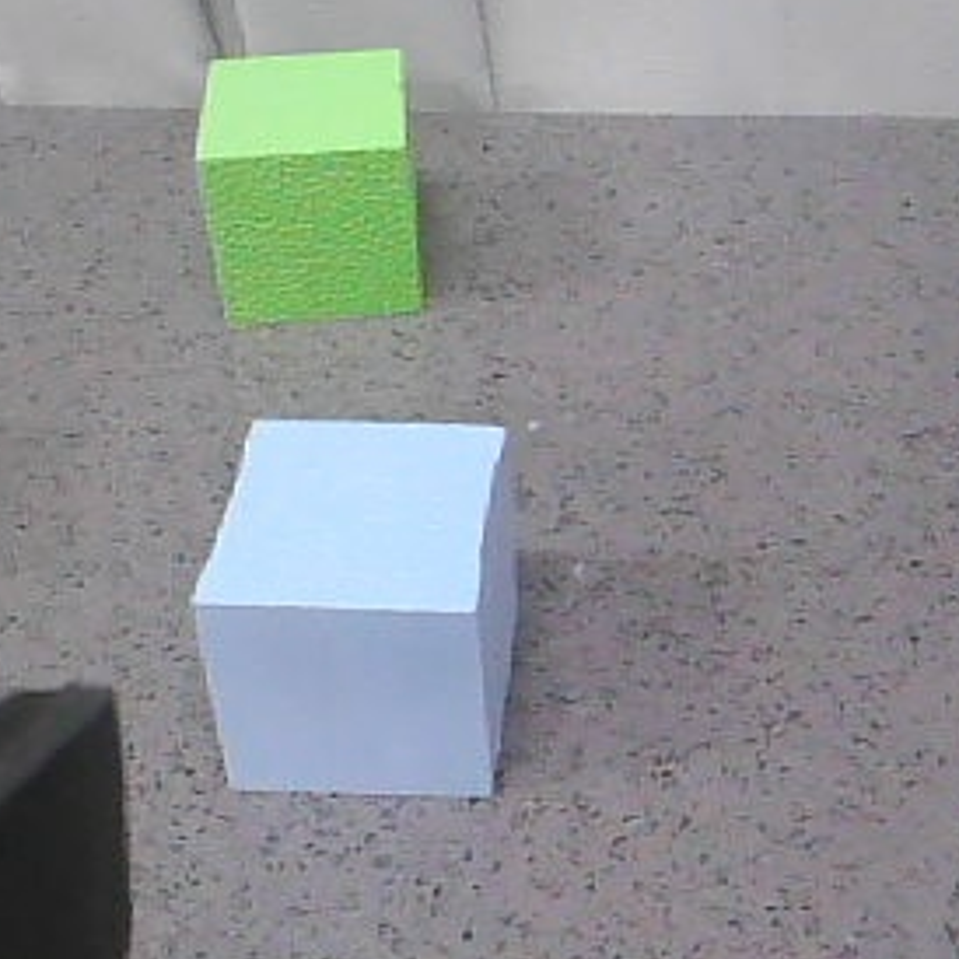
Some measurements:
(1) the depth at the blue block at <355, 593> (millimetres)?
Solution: Approximately 356 mm.
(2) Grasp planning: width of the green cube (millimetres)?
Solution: Approximately 62 mm.
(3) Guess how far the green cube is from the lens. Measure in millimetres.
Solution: Approximately 505 mm.
